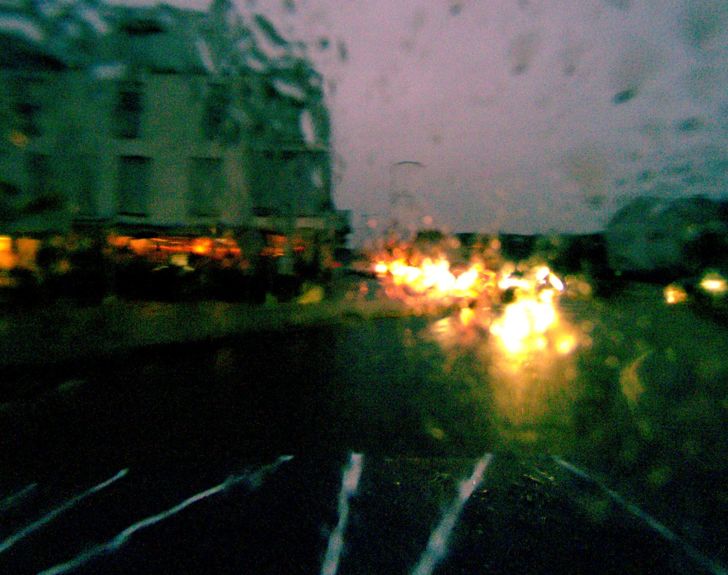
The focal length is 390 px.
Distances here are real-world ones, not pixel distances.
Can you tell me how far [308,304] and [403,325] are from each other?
423cm

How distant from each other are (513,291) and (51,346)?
1563cm

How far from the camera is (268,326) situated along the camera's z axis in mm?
9104

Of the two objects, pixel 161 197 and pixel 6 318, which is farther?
pixel 161 197

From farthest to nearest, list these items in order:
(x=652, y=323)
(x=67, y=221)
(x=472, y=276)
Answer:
(x=472, y=276)
(x=67, y=221)
(x=652, y=323)

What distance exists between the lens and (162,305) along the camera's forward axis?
1424cm

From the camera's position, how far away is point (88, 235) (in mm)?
15809

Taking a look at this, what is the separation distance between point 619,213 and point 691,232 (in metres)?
8.17

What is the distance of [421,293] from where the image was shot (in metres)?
19.3

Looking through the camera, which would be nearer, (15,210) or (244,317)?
(244,317)

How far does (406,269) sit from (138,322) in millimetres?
48203

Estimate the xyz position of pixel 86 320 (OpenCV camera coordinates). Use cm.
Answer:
(-699, 82, 976)

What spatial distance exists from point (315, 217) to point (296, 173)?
6.45 ft

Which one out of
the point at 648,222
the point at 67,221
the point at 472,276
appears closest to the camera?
the point at 67,221

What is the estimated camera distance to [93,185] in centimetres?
1533

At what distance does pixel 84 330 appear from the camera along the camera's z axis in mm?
8397

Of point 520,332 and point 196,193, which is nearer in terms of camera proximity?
point 520,332

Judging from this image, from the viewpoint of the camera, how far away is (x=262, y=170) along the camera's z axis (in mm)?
15444

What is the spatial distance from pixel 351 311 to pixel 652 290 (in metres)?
19.2

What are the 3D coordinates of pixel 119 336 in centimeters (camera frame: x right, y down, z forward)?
(-500, 98, 794)

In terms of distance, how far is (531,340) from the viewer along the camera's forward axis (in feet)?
26.2

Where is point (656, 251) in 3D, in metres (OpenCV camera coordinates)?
(31.78, -3.97, 42.73)

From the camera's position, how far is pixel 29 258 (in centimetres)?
1855
